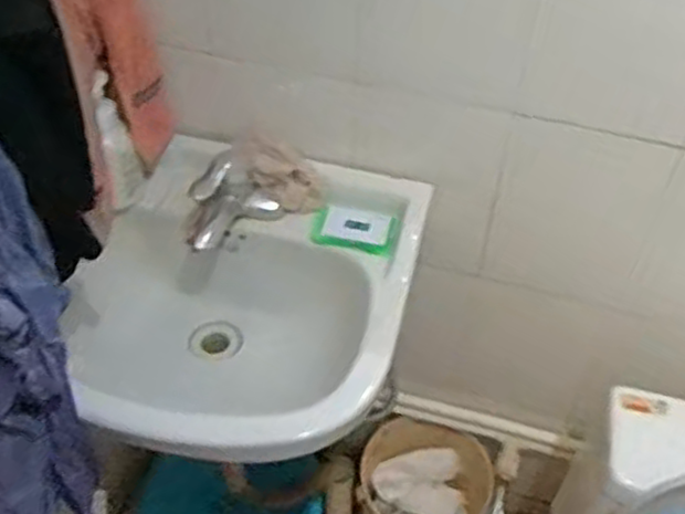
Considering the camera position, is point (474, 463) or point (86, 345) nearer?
point (86, 345)

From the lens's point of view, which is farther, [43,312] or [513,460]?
[513,460]

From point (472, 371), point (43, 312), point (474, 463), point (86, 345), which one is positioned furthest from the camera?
point (474, 463)

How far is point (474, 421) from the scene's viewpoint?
4.505 ft

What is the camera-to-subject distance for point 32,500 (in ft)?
2.880

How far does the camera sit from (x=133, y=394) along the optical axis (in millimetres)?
1099

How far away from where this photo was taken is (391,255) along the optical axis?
1.012 meters

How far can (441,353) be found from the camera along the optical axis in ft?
4.306

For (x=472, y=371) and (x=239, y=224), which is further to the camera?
(x=472, y=371)

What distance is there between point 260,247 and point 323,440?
1.087 feet

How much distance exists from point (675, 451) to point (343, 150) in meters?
0.630

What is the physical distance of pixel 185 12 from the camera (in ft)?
3.307

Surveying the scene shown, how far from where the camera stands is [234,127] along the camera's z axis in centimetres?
116.0

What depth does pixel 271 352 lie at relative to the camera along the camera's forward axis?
1.137m

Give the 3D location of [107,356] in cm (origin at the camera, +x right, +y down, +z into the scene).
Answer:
(-32.3, 13.6, 107.7)

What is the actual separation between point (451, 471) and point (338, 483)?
9.02 inches

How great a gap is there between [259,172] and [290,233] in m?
0.098

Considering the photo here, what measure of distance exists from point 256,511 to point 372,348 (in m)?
0.650

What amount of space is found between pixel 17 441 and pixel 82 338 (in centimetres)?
25.5

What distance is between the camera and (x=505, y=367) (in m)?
1.311

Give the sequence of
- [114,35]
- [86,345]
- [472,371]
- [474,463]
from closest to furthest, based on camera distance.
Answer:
[114,35] → [86,345] → [472,371] → [474,463]

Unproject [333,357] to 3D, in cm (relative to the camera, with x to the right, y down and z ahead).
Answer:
(-1.3, 14.6, 113.2)

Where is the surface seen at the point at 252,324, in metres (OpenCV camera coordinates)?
(-0.130, 0.097, 1.127)
